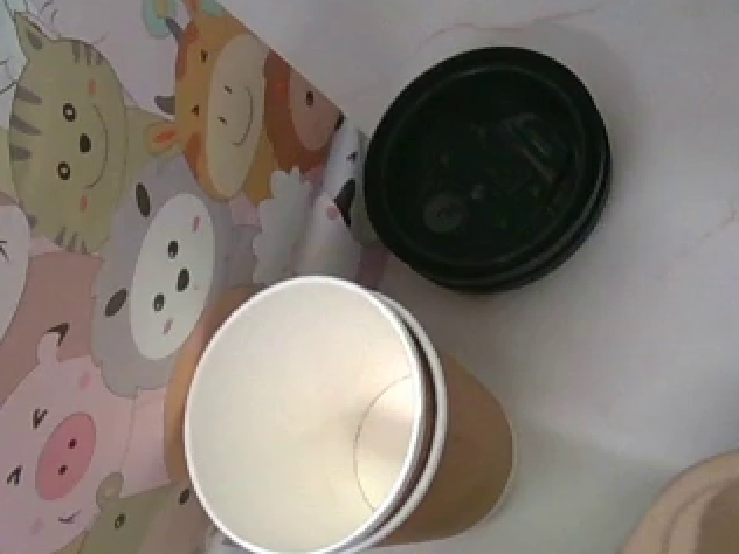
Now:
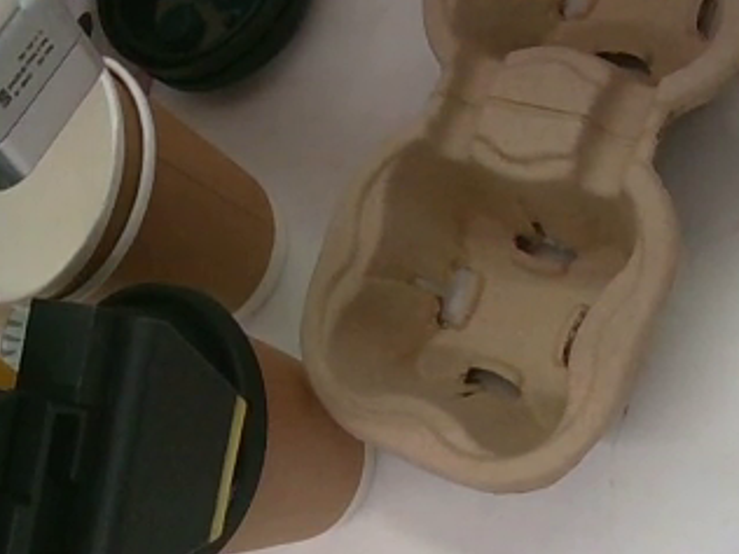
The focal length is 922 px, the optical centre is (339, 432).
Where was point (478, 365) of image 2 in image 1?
out of view
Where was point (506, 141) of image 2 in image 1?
out of view
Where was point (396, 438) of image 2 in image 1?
out of view
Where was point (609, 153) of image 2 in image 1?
out of view
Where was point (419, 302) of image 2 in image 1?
out of view
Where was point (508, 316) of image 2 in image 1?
out of view
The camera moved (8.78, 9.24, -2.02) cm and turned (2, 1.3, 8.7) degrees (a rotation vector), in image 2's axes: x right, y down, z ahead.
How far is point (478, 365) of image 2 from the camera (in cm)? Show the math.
Match in image 1: out of view, so can't triangulate
Depth by eye ≈ 30.2 cm
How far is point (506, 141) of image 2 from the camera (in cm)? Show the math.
Match in image 1: out of view, so can't triangulate
Depth by eye ≈ 26.2 cm
